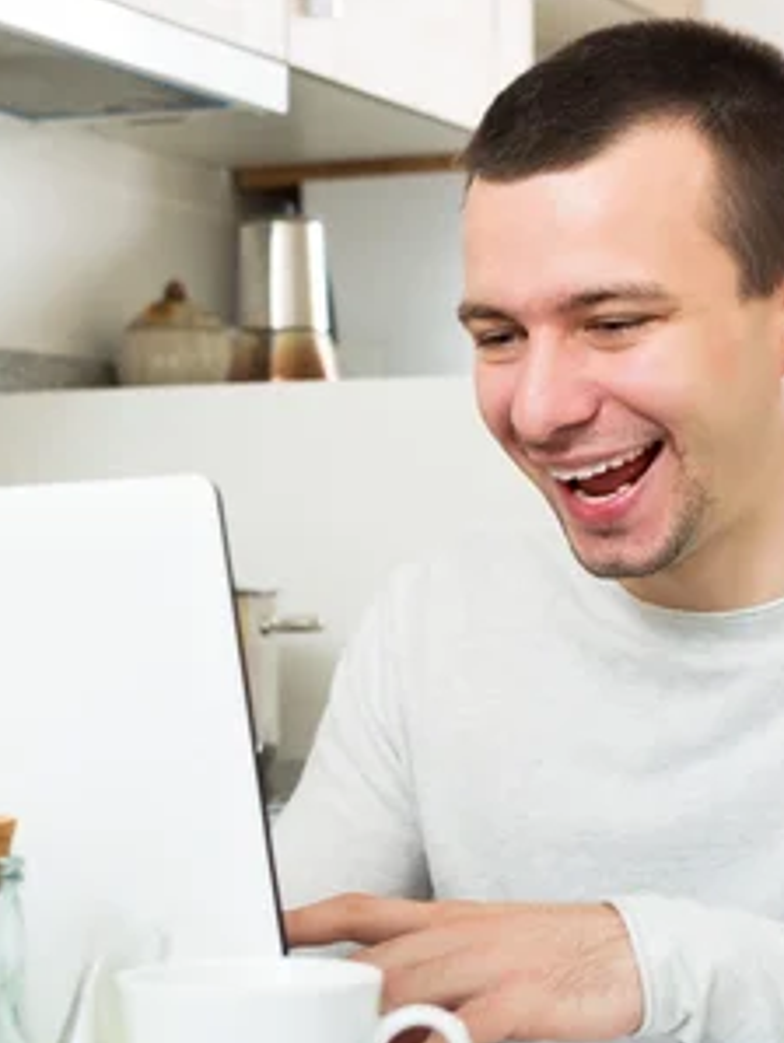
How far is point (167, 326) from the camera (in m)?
3.04
